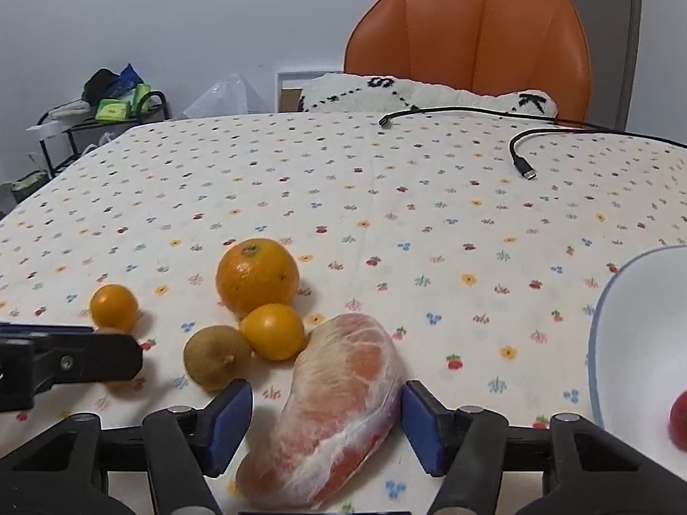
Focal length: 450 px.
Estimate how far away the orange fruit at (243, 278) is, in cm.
20.6
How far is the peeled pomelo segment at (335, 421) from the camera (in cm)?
13.5
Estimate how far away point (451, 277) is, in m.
0.23
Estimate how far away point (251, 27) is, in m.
1.50
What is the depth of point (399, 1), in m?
0.75
